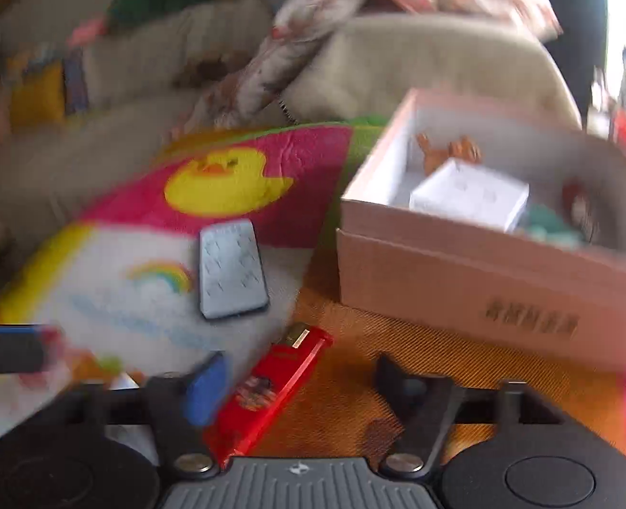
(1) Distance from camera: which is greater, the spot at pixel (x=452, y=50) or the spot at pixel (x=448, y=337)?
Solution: The spot at pixel (x=452, y=50).
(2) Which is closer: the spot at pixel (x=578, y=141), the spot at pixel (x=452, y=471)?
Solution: The spot at pixel (x=452, y=471).
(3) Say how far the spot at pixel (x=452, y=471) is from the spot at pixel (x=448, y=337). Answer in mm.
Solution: About 134 millimetres.
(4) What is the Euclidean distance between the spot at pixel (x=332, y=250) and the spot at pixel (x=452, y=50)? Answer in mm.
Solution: About 280 millimetres.
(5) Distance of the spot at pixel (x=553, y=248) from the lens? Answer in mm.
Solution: About 120 millimetres.
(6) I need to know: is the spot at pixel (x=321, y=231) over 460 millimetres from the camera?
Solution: No.
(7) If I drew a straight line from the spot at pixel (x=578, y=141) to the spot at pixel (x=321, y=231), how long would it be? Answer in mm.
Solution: About 240 millimetres.
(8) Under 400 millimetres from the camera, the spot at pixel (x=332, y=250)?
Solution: Yes.
